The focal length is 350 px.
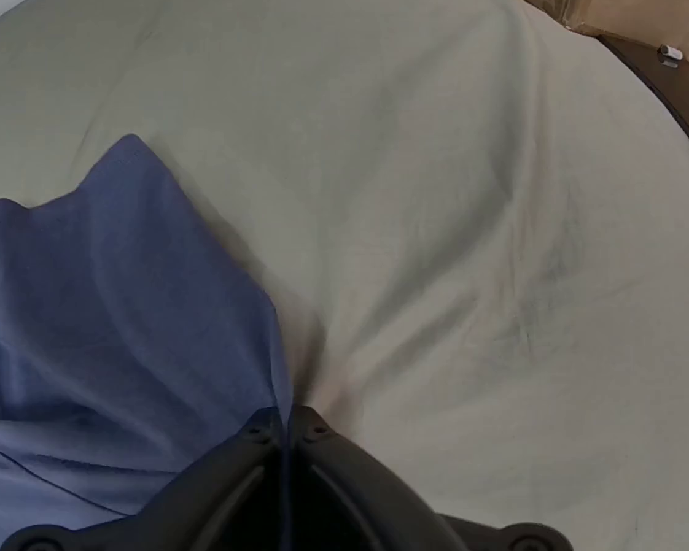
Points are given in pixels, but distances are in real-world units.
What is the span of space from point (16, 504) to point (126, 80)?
0.848ft

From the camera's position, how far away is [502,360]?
12.1 centimetres

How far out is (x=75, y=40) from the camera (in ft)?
0.69

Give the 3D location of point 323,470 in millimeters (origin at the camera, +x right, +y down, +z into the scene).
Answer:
(-3, 44, 72)

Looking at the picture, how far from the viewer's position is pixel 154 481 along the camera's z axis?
0.327 ft

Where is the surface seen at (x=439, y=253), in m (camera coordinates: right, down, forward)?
(0.038, -0.009, 0.135)

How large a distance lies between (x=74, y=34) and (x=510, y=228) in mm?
406

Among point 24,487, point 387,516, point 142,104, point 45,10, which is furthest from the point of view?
point 45,10

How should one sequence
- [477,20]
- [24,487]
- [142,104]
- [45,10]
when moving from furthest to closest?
[45,10]
[477,20]
[142,104]
[24,487]

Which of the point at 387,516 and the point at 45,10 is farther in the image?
the point at 45,10

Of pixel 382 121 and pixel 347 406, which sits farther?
pixel 382 121

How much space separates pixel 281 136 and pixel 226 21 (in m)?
0.14

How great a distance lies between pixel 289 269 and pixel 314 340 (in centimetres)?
2.9

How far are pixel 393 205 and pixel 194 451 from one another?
0.399 feet

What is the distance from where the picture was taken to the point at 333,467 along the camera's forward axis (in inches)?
2.85

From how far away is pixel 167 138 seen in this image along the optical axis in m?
0.15

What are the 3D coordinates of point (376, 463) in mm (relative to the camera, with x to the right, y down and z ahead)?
(9, 44, 76)

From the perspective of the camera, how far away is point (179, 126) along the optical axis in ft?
0.52

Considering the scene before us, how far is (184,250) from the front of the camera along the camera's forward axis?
0.13 m

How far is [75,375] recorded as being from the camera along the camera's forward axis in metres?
0.10

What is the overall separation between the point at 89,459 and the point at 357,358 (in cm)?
11.3

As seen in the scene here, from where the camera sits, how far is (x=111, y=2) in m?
0.24

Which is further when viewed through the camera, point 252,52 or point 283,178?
point 252,52
